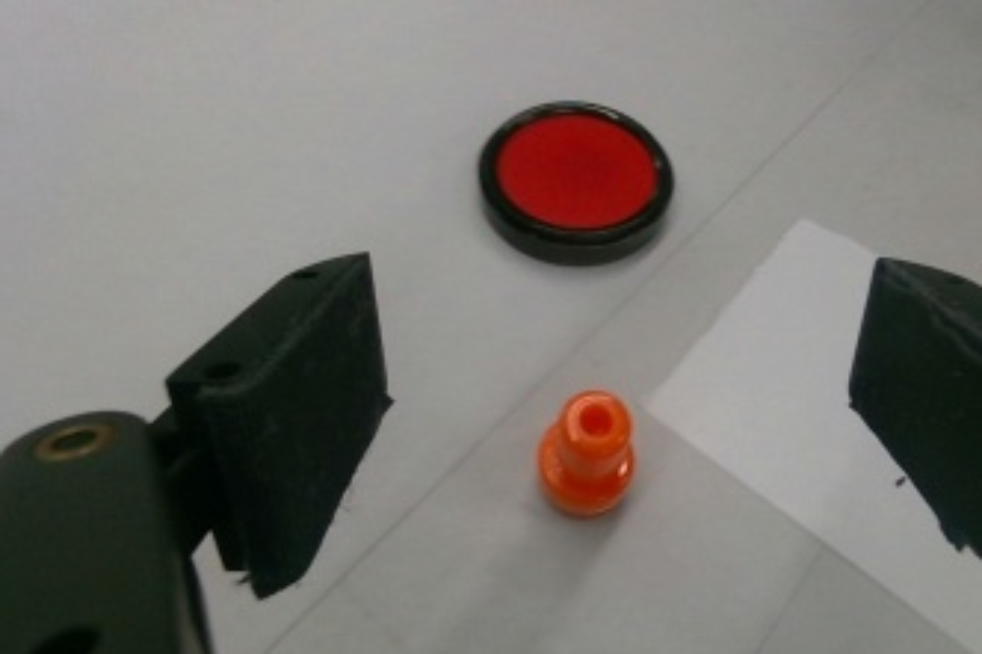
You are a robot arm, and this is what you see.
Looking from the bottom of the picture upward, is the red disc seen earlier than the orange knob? No.
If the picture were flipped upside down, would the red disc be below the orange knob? Yes.
